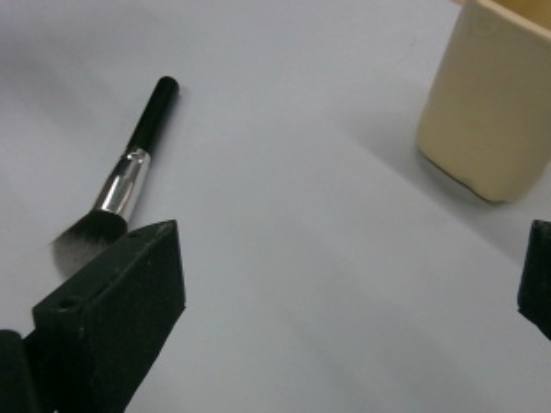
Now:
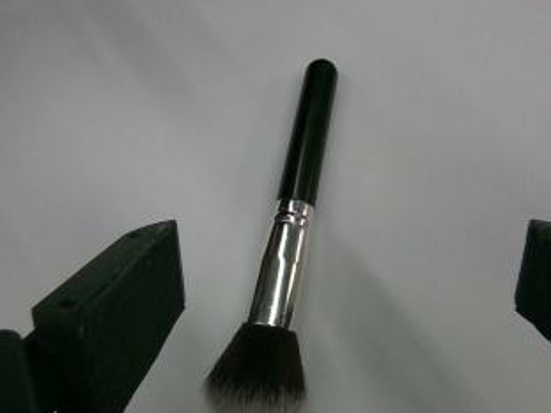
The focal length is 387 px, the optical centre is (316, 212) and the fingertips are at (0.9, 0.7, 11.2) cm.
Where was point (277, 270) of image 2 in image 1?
[114, 183]
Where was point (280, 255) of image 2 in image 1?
[119, 175]
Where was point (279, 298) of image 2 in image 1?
[112, 195]
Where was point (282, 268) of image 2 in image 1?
[119, 182]
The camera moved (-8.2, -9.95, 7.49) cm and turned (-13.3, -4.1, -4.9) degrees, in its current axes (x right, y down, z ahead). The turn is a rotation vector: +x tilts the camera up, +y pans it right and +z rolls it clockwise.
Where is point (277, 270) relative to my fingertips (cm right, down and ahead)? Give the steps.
In image 1: (114, 183)
Lens distortion: small
Corrected for the turn = (114, 183) rotated by (13.3, 4.1, 4.9) degrees = (146, 75)
Disparity in y = 75 - 270 = -195 px
Pixels from centre = 75 - 212 = -137 px
Depth = (focal length · move down - pixels from centre · move ahead) / disparity = (387 · (-9.95) - (-137) · 7.49) / (-195) = (-3850.65 - (-1026.13)) / (-195) = -2824.52 / (-195) = 14.5 cm
Right of the camera = (x - centre x) · depth / focal length = (277 - 316) · 14.5 / 387 = -1.5 cm
Down from the camera = (y - centre y) · depth / focal length = (270 - 212) · 14.5 / 387 = 2.2 cm
From the fingertips = (right, down, depth) - fingertips = (-1.5, 2.2, 14.5) - (0.9, 0.7, 11.2) = (-2.4, 1.5, 3.3) cm
Between the fingers? no
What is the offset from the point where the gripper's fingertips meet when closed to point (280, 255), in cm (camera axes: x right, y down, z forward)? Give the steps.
In image 1: (119, 175)
Lens distortion: small
Corrected for the turn = (119, 175) rotated by (13.3, 4.1, 4.9) degrees = (151, 67)
Disparity in y = 67 - 255 = -188 px
Pixels from centre = 67 - 212 = -145 px
Depth = (focal length · move down - pixels from centre · move ahead) / disparity = (387 · (-9.95) - (-145) · 7.49) / (-188) = (-3850.65 - (-1086.05)) / (-188) = -2764.6 / (-188) = 14.7 cm
Right of the camera = (x - centre x) · depth / focal length = (280 - 316) · 14.7 / 387 = -1.4 cm
Down from the camera = (y - centre y) · depth / focal length = (255 - 212) · 14.7 / 387 = 1.6 cm
From the fingertips = (right, down, depth) - fingertips = (-1.4, 1.6, 14.7) - (0.9, 0.7, 11.2) = (-2.3, 0.9, 3.5) cm
Between the fingers? no
